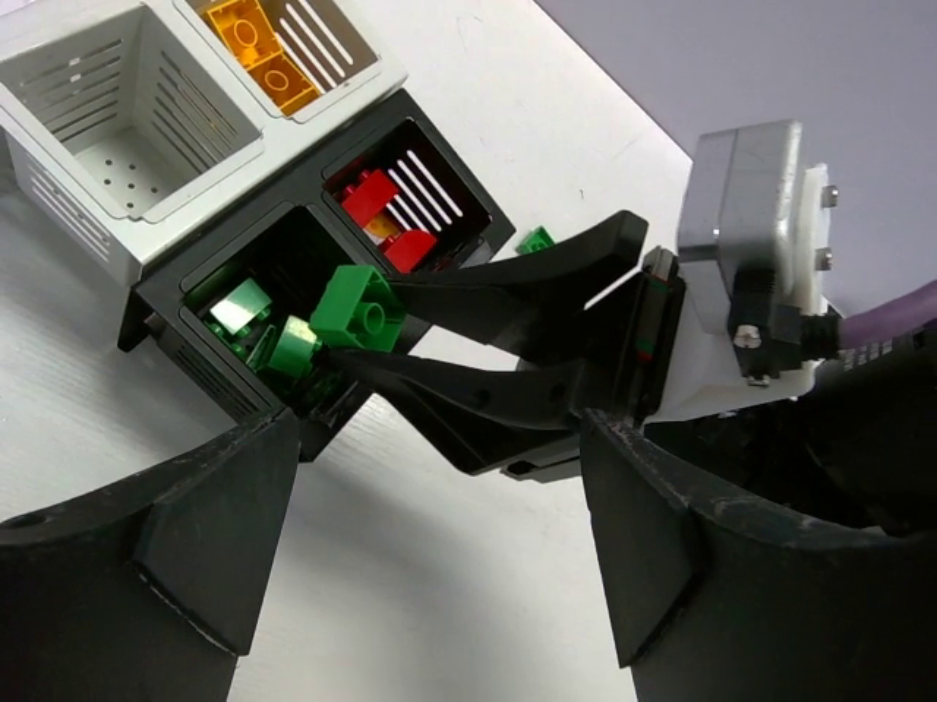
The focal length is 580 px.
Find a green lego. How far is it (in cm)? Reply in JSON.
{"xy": [359, 313], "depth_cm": 23.2}
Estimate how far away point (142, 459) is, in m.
0.338
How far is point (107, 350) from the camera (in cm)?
33.8
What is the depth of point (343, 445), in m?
0.406
